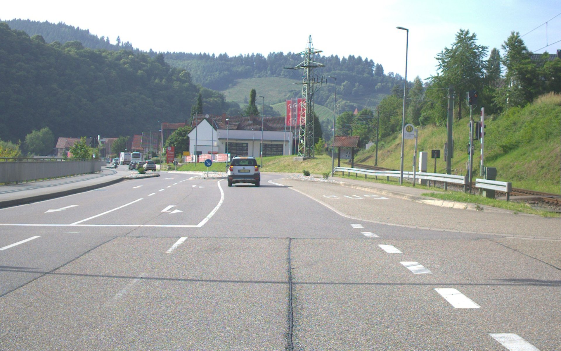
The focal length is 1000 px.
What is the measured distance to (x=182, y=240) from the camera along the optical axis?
718 inches

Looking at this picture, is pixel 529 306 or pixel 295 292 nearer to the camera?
pixel 529 306

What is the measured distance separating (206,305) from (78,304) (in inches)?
52.0

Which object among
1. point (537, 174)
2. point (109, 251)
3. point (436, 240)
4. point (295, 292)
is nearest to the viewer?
point (295, 292)

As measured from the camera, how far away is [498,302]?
1079 centimetres

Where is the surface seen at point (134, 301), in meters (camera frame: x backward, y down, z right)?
(-10.54, 1.35, -1.52)

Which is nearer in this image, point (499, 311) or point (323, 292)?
point (499, 311)

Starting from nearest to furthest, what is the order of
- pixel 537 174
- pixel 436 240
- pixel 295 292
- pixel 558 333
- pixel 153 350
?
pixel 153 350 → pixel 558 333 → pixel 295 292 → pixel 436 240 → pixel 537 174

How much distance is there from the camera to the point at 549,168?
62.2 m

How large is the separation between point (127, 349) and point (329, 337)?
175 cm

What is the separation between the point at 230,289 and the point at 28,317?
295 cm

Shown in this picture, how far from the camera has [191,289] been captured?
457 inches

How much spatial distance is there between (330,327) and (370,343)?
0.85 meters

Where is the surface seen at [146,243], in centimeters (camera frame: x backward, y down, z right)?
(-1743, 124, -230)

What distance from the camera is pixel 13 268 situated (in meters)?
13.6

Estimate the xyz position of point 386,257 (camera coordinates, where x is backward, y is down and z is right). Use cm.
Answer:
(-1561, 132, 168)

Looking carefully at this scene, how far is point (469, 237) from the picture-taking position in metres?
19.4

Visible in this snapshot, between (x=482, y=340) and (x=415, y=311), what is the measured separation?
160 cm

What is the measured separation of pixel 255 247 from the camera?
55.6 feet

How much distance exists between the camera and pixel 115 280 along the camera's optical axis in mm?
12338

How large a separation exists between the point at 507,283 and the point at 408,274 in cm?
144

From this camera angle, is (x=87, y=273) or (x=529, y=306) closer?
(x=529, y=306)

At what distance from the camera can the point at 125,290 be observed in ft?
37.2
